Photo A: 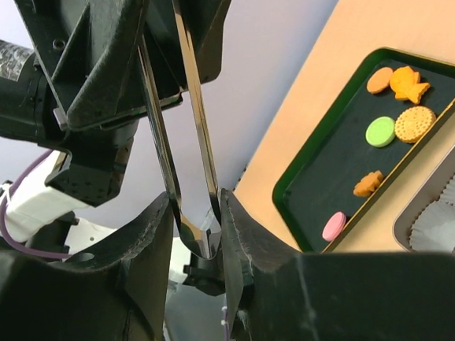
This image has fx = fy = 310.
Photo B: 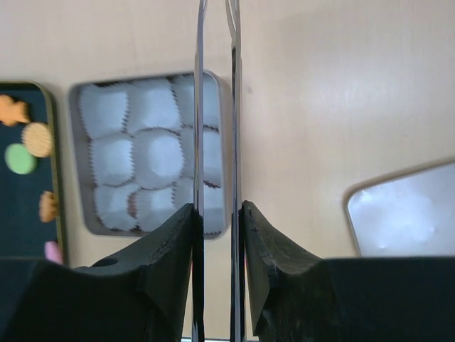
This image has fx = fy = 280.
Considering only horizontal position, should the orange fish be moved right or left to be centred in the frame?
Right
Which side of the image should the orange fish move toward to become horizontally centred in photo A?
Left
